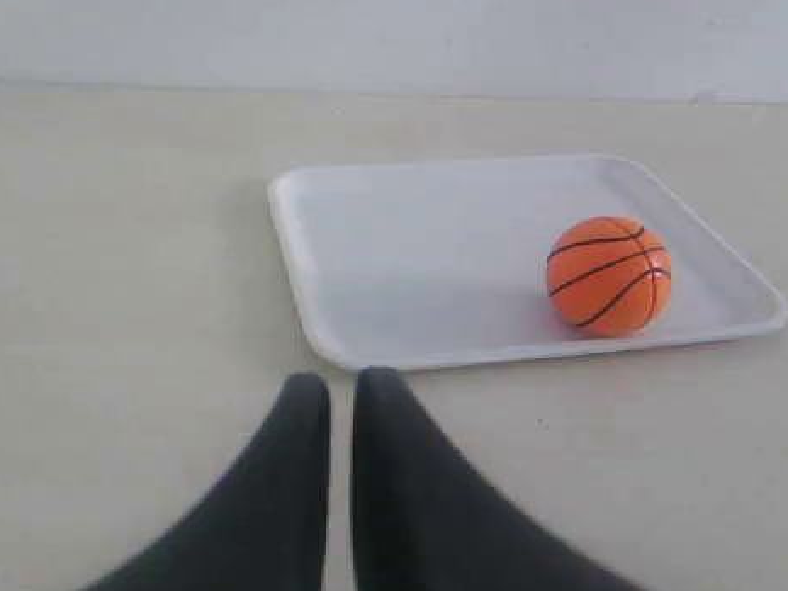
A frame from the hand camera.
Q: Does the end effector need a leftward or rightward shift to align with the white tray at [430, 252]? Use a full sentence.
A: Relative to the gripper, the white tray at [430, 252] is on the right.
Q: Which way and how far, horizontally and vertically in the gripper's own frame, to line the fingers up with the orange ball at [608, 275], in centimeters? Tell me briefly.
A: Go 12.8 cm to the right and 8.4 cm down.
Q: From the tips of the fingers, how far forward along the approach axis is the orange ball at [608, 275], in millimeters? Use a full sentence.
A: The approach-axis offset between the TCP and the orange ball at [608, 275] is 274 mm.
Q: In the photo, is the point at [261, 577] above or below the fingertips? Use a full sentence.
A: The point at [261, 577] appears below the fingertips in the photo.
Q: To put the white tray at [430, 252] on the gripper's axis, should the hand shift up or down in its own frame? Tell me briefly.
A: Move down.
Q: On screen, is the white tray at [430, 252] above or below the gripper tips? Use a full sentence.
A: The white tray at [430, 252] appears above the gripper tips in the image.
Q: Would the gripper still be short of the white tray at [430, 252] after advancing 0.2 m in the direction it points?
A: Yep.
